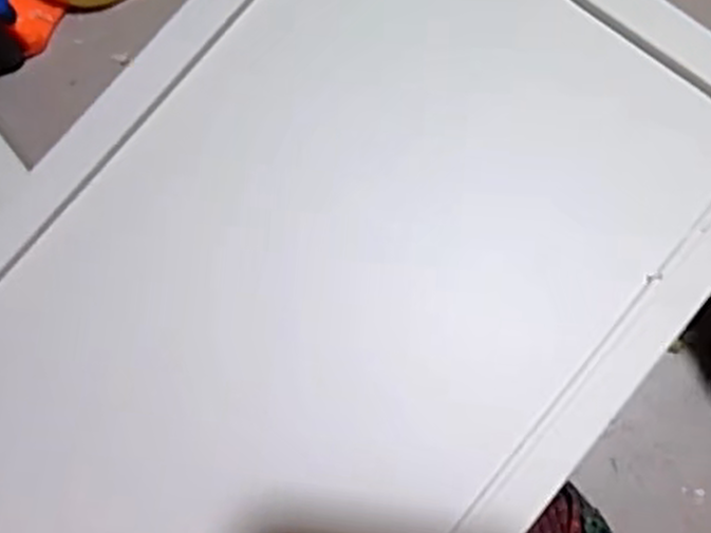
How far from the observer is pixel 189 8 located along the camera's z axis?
0.359 meters

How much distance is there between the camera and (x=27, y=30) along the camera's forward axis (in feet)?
1.865

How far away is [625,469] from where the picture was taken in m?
0.497

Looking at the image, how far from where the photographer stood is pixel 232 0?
14.27 inches

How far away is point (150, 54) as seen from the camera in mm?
357

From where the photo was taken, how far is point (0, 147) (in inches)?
16.09
